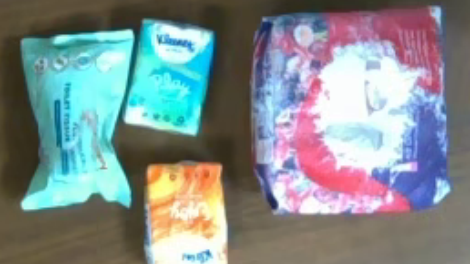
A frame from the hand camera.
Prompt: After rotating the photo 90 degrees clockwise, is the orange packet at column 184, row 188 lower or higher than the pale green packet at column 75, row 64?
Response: lower

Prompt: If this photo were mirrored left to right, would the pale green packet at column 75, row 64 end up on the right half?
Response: yes

